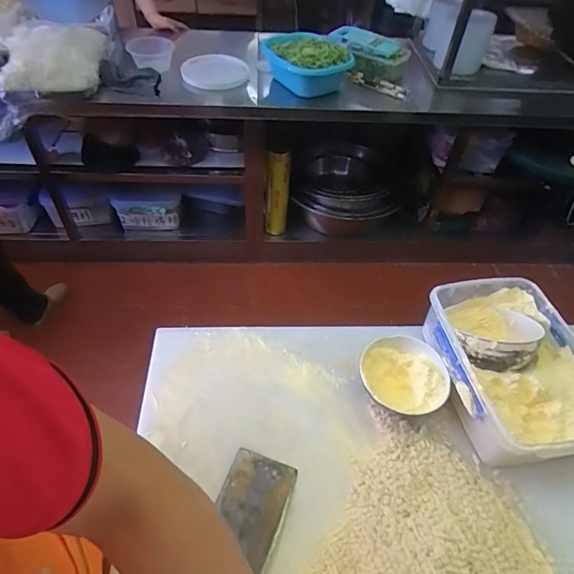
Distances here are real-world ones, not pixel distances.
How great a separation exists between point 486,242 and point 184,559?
2.06m

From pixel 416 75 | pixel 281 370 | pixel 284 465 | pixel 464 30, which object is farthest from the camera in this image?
pixel 416 75

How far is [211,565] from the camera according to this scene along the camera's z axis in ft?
1.08

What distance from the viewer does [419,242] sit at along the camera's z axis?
6.630 feet

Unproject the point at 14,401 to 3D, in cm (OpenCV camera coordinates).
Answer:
(-13.6, 5.7, 21.2)

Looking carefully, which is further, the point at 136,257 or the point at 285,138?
the point at 136,257

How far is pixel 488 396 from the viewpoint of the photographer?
2.028 ft

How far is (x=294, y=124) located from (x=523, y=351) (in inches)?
44.47

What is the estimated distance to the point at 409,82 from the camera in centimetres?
183.3

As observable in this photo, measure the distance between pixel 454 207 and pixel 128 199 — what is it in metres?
1.39

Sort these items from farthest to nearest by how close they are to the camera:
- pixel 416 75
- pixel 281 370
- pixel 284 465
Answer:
pixel 416 75 > pixel 281 370 > pixel 284 465

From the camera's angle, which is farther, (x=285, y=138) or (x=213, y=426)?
(x=285, y=138)

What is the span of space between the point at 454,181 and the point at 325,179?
1.966ft

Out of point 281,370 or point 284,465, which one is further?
point 281,370

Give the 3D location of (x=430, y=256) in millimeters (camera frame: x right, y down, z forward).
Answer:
(708, -148, 2100)

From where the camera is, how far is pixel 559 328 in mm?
733

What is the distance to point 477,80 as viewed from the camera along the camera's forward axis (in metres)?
1.63

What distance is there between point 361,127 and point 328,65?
48.4cm

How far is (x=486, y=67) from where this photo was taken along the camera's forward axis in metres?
1.61

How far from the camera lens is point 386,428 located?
698 millimetres

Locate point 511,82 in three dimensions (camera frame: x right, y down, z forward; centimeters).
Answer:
(85.7, -78.0, 163.0)

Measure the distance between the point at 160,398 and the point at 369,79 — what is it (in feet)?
4.56

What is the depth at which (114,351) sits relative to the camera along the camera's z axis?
1879 millimetres
